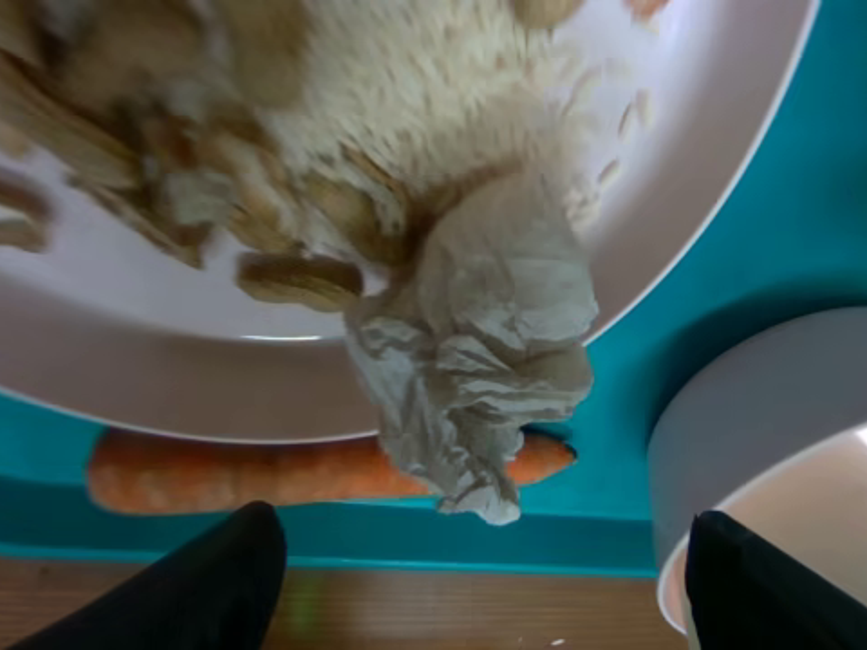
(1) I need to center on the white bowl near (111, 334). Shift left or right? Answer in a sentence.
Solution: Relative to my fingers, the white bowl near (111, 334) is on my left.
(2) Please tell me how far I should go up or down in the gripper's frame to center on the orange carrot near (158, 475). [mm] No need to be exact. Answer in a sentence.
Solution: The up/down offset of the orange carrot near (158, 475) from the tool axis, in gripper coordinates, is 20 millimetres down.
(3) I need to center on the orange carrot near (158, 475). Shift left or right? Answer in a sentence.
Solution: Relative to my fingers, the orange carrot near (158, 475) is on my left.
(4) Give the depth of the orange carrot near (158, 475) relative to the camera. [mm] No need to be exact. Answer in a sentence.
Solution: The image puts the orange carrot near (158, 475) at a depth of 138 millimetres.
